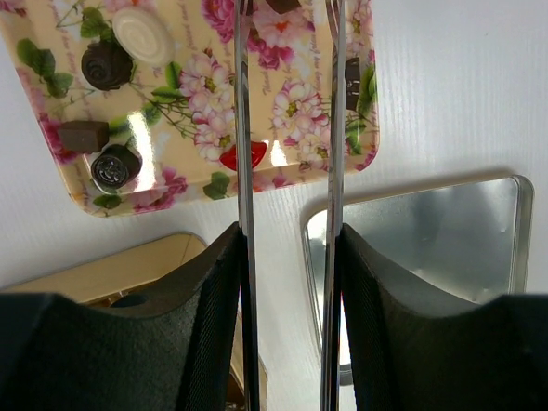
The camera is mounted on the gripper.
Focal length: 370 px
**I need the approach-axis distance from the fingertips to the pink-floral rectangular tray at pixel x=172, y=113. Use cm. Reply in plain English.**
Still 11.2cm.

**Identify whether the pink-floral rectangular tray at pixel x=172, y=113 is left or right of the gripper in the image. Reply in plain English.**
Left, I think.

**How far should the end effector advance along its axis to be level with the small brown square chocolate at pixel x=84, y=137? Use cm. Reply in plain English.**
Roughly 8.7cm.

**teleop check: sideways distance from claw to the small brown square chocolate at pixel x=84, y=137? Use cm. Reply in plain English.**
Around 12.8cm to the left.

